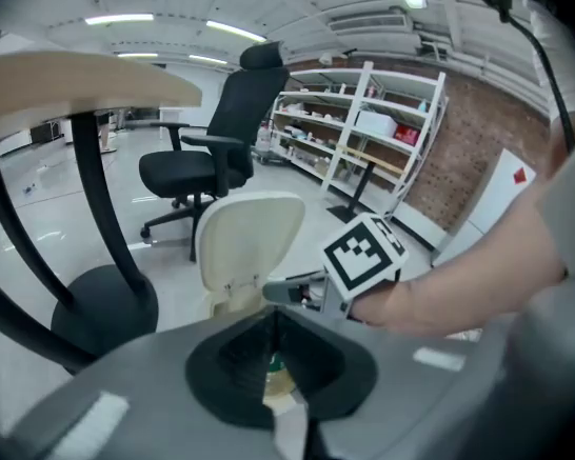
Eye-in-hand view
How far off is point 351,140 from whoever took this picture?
2415 millimeters.
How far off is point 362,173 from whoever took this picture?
2448 millimeters.
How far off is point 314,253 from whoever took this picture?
1113 millimeters.
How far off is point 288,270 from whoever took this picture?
921 millimeters.
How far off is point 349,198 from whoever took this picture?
2359 millimeters.
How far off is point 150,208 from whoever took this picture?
966 millimeters.
